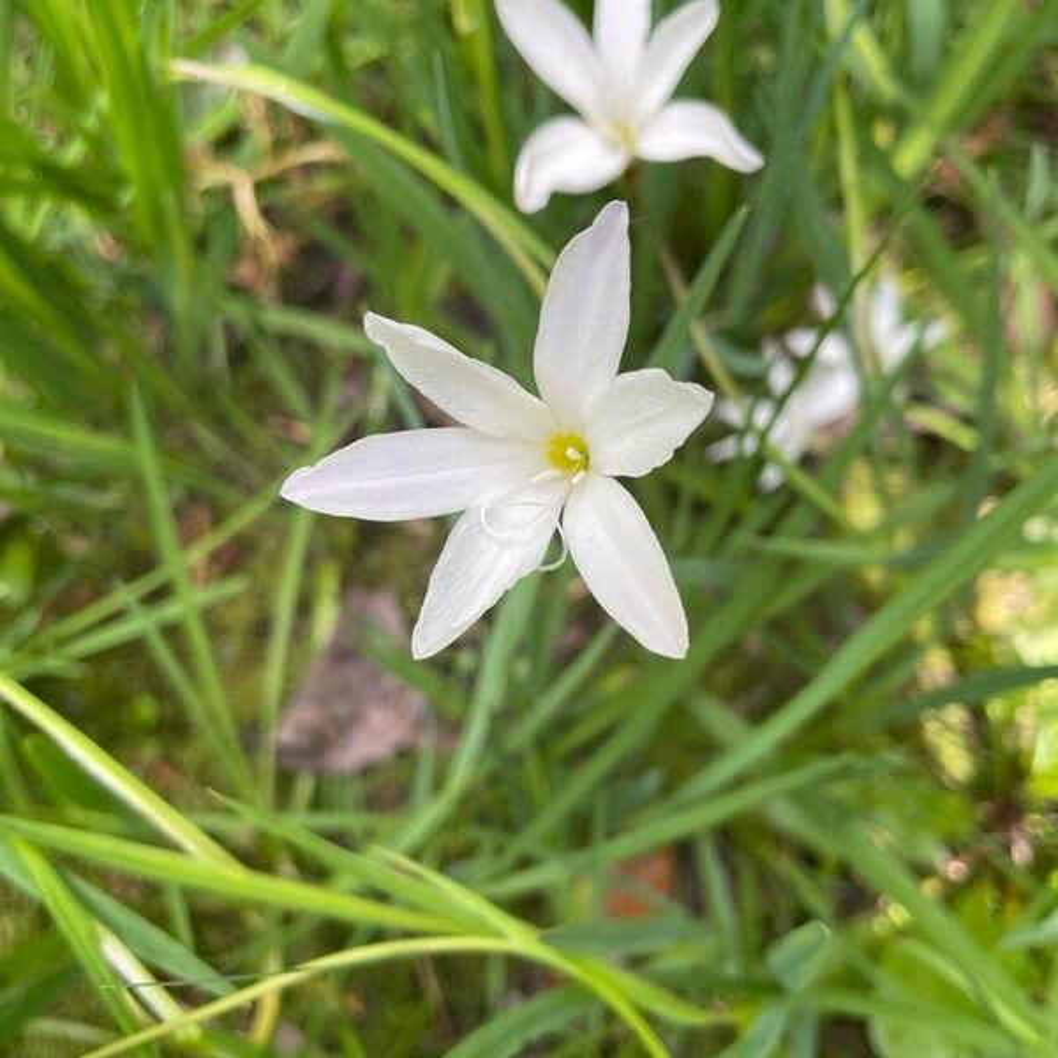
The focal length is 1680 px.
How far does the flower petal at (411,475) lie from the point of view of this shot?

roughly 18.5 centimeters

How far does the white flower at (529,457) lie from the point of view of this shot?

roughly 19.2 centimeters

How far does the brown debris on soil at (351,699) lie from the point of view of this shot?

roughly 29.2 centimeters

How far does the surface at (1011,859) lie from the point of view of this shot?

roughly 26.7 centimeters

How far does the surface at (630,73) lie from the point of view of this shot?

roughly 21.5 centimeters

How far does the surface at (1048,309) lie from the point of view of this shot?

roughly 30.4 centimeters

